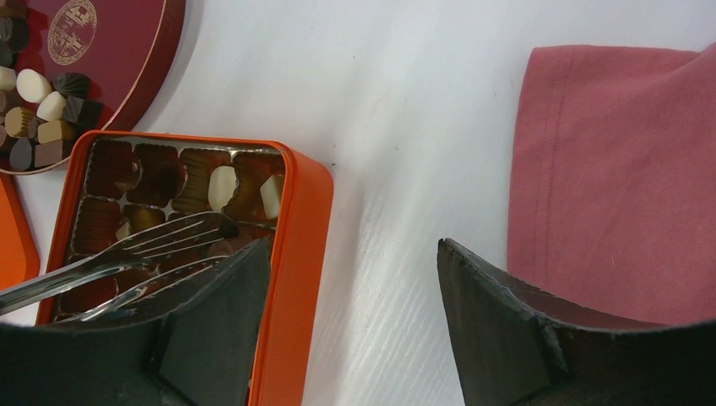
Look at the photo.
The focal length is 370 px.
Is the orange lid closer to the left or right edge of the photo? Left.
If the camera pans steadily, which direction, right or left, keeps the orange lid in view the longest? Left.
